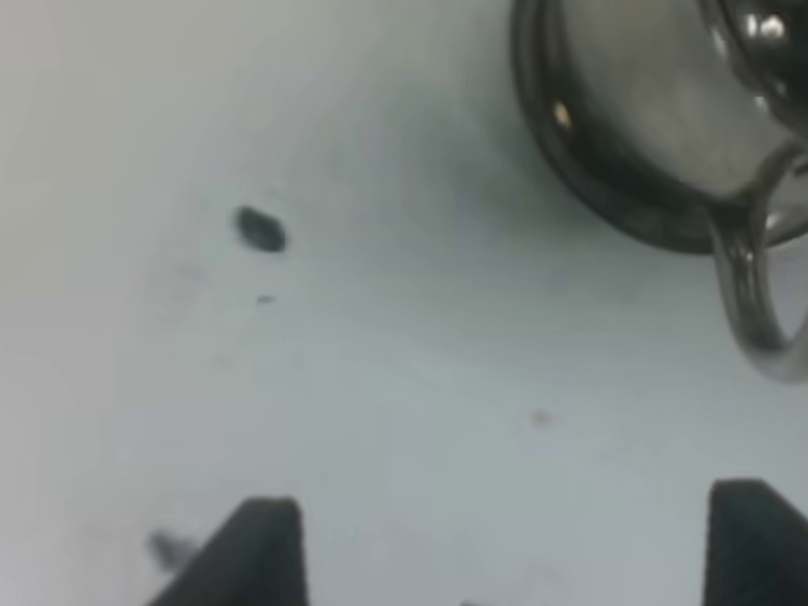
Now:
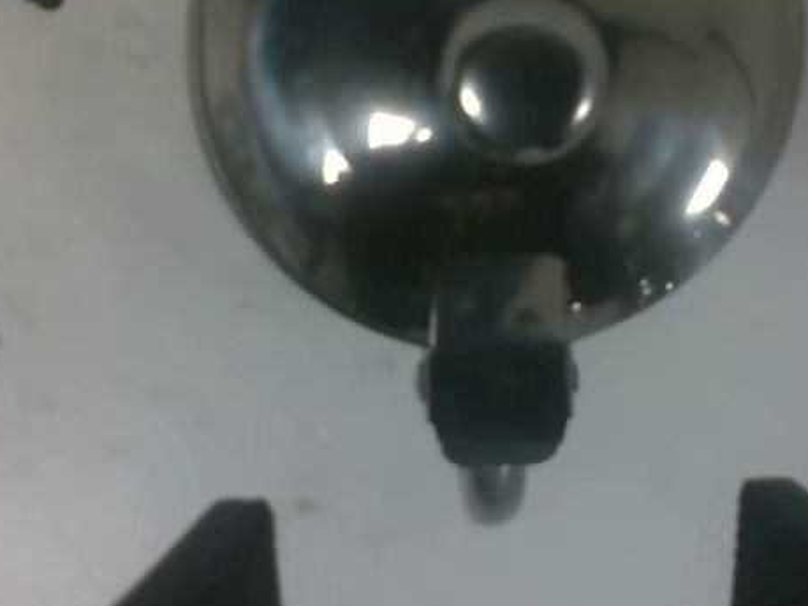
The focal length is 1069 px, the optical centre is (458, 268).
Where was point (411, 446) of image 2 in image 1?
[644, 368]
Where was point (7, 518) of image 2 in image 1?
[274, 408]
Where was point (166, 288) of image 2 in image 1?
[441, 202]
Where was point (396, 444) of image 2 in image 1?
[631, 365]
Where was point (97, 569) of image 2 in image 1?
[351, 465]
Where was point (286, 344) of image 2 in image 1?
[541, 263]
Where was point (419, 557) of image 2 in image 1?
[645, 475]
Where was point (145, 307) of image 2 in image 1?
[420, 218]
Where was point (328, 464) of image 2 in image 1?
[569, 379]
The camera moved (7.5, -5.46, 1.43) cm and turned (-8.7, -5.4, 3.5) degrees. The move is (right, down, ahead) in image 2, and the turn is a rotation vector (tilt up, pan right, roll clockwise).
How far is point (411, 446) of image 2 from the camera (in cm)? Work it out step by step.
In image 1: (644, 368)
Lens distortion: small
Without the rotation = (644, 368) rotated by (8.7, 5.4, -3.5) degrees = (750, 191)
Disparity in x = 750 - 411 = 339 px
Pixels from centre = 750 - 458 = 292 px
Depth = (focal length · move right - pixels from centre · move ahead) / disparity = (1069 · 7.5 - 292 · 1.43) / 339 = (8017.5 - 417.56) / 339 = 7599.94 / 339 = 22.4 cm
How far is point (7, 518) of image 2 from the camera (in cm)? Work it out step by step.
In image 1: (274, 408)
Lens distortion: small
Without the rotation = (274, 408) rotated by (8.7, 5.4, -3.5) degrees = (381, 252)
Disparity in x = 381 - 7 = 374 px
Pixels from centre = 381 - 458 = -77 px
Depth = (focal length · move right - pixels from centre · move ahead) / disparity = (1069 · 7.5 - (-77) · 1.43) / 374 = (8017.5 - (-110.11)) / 374 = 8127.61 / 374 = 21.7 cm
